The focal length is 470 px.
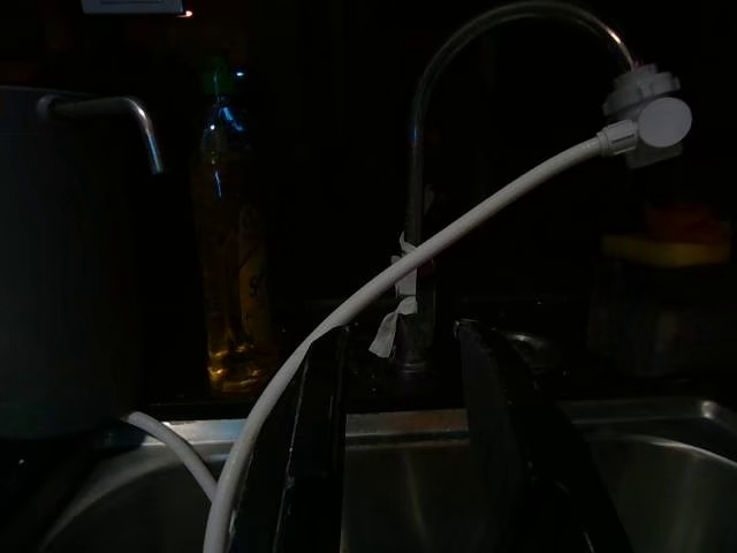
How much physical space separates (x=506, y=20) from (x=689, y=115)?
0.130 meters

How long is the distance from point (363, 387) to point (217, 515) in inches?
7.49

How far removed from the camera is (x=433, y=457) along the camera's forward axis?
1.214 feet

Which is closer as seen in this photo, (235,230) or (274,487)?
(274,487)

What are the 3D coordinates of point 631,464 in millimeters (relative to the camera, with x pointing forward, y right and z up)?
(367, 216, -160)

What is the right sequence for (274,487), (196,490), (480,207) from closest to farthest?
(274,487)
(480,207)
(196,490)

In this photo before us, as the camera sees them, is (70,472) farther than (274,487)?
Yes

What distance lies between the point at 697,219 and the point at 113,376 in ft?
1.547

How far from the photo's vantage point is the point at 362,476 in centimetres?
36.8

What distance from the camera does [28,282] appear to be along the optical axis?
296mm

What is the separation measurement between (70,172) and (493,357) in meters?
0.303

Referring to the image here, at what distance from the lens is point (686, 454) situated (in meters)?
0.357

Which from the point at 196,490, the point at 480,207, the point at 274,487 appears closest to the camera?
the point at 274,487

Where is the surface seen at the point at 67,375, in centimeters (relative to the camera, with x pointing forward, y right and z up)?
(32.1, -20.8, -7.6)

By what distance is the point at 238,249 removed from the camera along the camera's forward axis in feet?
1.185

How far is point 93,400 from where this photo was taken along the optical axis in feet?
1.100

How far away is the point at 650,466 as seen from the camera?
36.4 cm

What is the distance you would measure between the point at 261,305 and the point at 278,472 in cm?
32.7

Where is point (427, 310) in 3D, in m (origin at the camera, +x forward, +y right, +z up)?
(0.370, 0.050, -0.035)

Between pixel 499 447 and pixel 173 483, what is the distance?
33.6 cm

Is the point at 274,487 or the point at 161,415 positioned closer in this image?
the point at 274,487

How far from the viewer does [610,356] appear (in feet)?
1.396

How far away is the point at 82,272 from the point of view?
0.310 m
